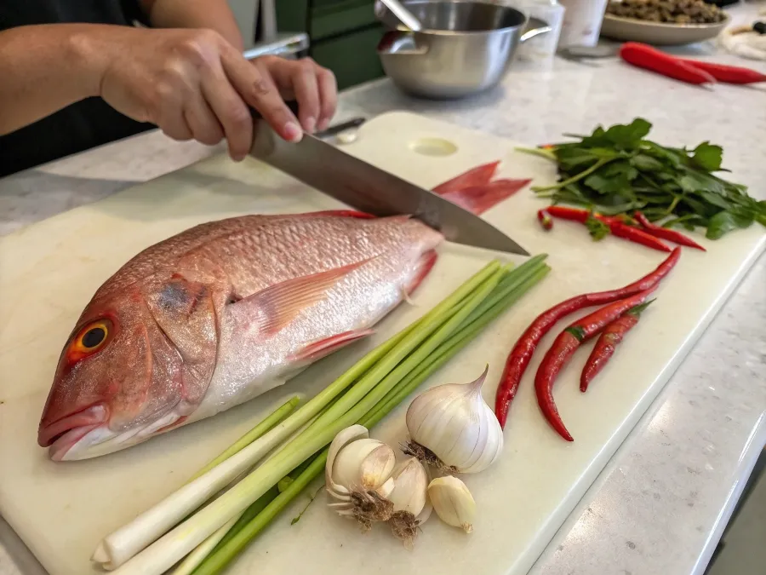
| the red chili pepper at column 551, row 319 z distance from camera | 43.9 centimetres |
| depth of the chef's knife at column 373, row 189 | 52.8 centimetres |
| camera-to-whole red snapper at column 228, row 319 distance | 38.4 centimetres |
